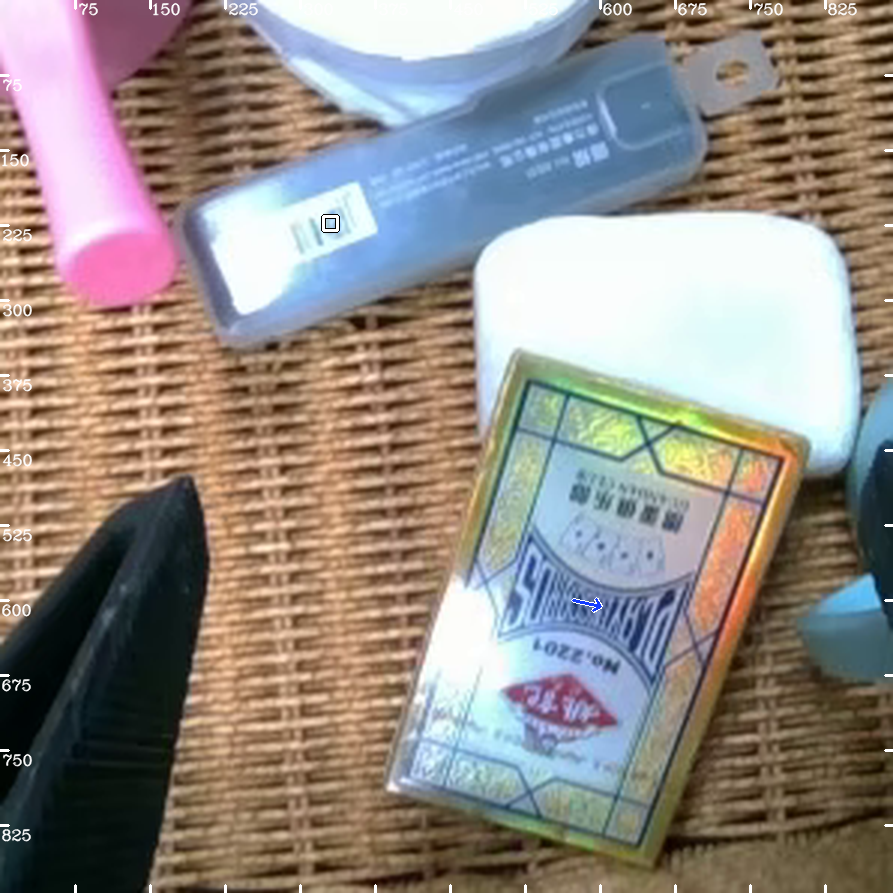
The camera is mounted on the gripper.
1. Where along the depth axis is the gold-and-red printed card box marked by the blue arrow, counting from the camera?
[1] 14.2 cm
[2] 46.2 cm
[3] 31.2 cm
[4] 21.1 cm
[4] 21.1 cm
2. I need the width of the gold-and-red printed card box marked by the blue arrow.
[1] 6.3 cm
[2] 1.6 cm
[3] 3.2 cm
[1] 6.3 cm
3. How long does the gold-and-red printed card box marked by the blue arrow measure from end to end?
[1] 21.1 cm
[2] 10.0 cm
[2] 10.0 cm
